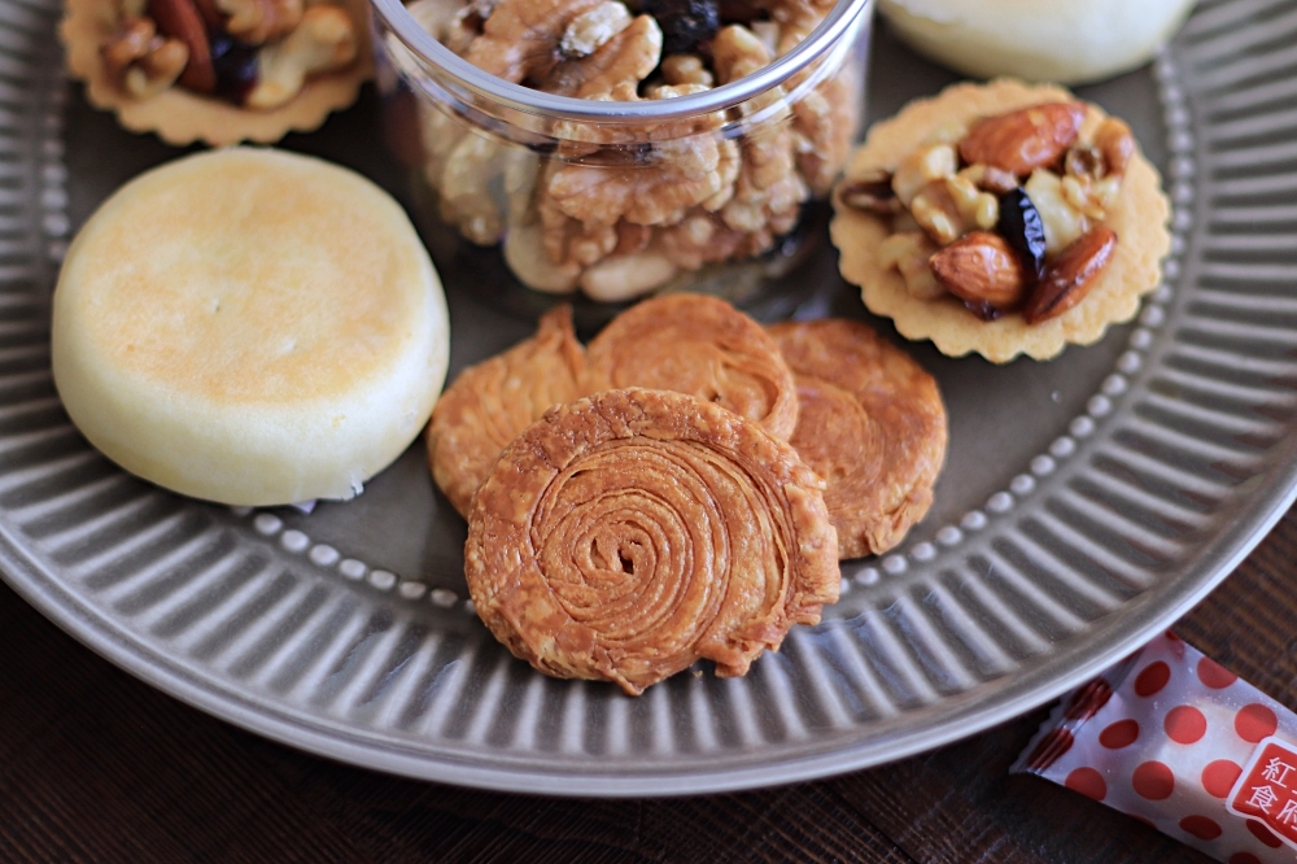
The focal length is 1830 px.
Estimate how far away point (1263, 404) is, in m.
0.318
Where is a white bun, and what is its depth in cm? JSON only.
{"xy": [250, 327], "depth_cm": 30.6}
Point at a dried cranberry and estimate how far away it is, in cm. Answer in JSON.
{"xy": [1023, 231], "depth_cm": 30.4}
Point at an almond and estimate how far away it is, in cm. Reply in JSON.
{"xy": [1023, 138], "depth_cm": 31.3}
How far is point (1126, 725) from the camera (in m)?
0.303
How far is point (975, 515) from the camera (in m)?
0.318
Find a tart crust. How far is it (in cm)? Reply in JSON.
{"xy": [950, 312], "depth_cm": 31.3}
